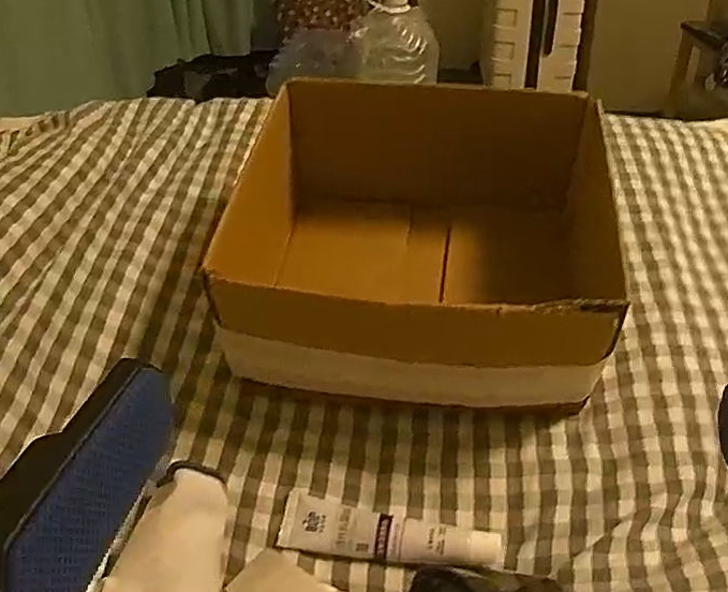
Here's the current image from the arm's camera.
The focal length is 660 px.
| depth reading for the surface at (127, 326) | 16.1 in |
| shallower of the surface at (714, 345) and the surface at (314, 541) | the surface at (314, 541) |
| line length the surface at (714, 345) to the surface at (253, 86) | 76.8 in |
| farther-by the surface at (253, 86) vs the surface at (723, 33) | 27.6 in |
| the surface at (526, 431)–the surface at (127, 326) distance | 10.0 in |
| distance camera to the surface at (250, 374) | 14.9 in |
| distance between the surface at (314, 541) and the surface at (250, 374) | 4.1 in |
